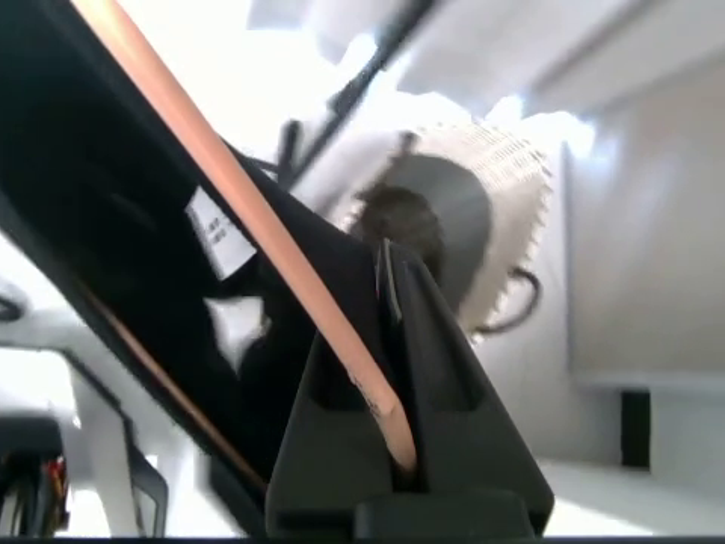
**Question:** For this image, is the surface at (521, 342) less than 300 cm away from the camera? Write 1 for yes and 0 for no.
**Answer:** 1

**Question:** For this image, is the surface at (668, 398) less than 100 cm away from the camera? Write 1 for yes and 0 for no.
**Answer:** 0

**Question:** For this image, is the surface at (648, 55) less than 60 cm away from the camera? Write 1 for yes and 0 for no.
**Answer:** 0

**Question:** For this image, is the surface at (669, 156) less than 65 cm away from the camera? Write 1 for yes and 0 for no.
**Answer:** 0

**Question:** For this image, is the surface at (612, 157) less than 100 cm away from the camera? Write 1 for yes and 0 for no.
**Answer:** 0

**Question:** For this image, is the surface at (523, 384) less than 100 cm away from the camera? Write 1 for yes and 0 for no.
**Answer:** 0

